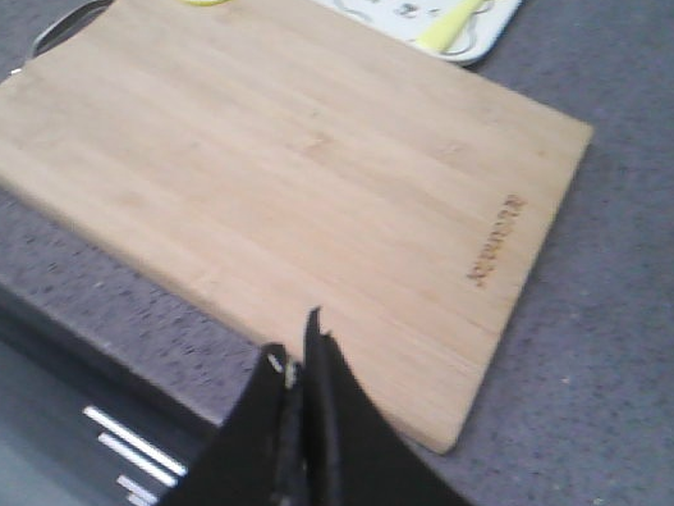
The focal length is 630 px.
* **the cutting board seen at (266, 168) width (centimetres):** 32.5
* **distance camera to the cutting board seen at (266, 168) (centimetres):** 37.0
